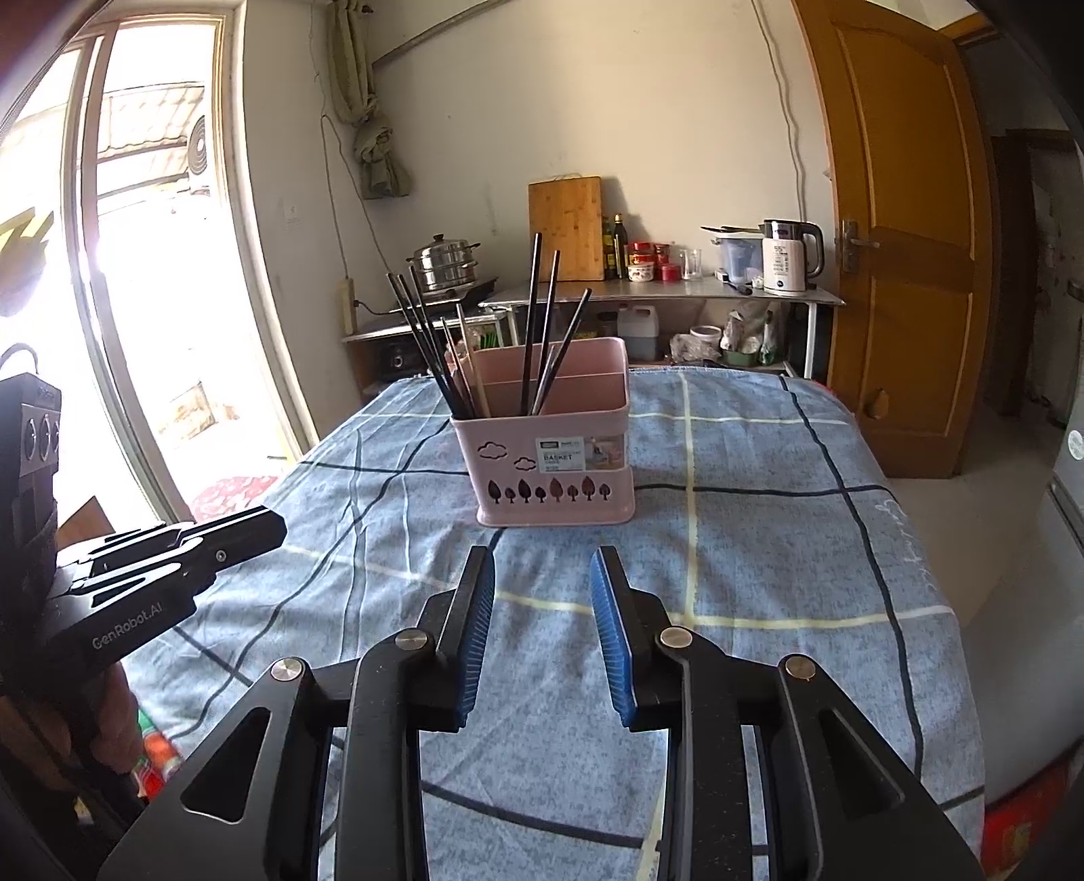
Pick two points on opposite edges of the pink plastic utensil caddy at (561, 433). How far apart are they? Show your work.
Real span ≈ 13.9 cm
Edge pixels: (458, 438), (626, 430)
Span in the image = √((626 − 458)² + (438 − 430)²) = 168 px
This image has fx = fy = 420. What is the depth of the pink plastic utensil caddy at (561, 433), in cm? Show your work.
Depth = focal length × real span / span in the image = 420 × 13.9 / 168 = 34.8 cm
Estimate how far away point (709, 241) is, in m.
1.400
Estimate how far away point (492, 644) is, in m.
0.271
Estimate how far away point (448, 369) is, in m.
0.341
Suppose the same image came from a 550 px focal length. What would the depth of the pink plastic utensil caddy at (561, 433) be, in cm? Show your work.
Depth = focal length × real span / span in the image = 550 × 13.9 / 168 = 45.5 cm
